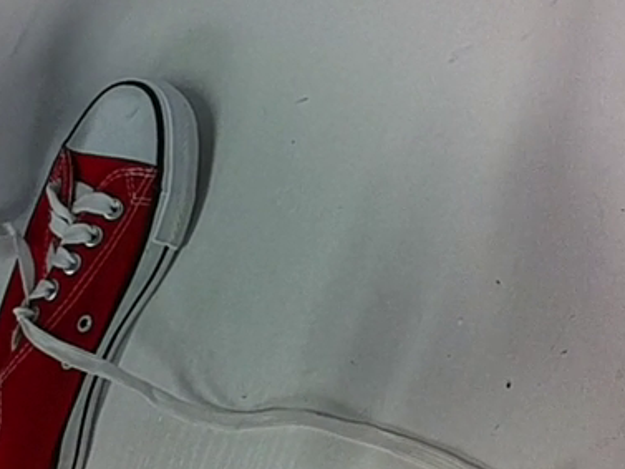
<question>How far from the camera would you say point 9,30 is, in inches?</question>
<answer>approximately 15.4 inches</answer>
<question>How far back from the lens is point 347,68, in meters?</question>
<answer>approximately 0.291 meters</answer>
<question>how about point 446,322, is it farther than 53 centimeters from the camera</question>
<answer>no</answer>
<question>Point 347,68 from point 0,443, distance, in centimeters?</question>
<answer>approximately 25.1 centimeters</answer>
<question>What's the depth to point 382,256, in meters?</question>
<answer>approximately 0.258 meters</answer>
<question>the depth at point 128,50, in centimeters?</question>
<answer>approximately 34.1 centimeters</answer>
